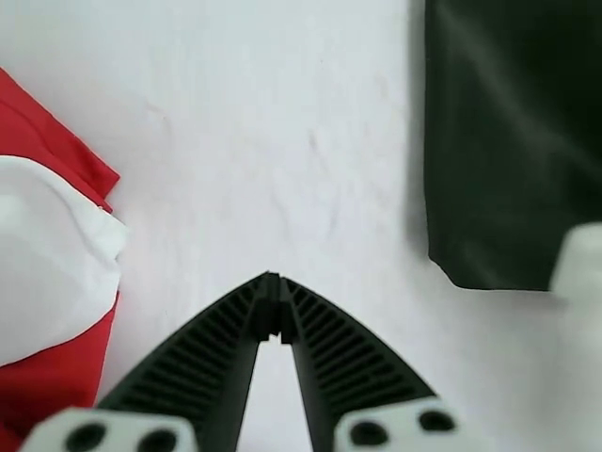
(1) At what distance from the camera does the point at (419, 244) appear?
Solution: 226 millimeters.
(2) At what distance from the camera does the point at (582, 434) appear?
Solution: 228 millimeters.
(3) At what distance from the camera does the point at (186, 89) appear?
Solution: 225 millimeters.
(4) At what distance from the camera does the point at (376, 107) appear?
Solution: 224 millimeters.
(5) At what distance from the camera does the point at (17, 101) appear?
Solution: 196 millimeters.
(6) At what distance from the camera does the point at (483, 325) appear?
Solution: 227 millimeters.
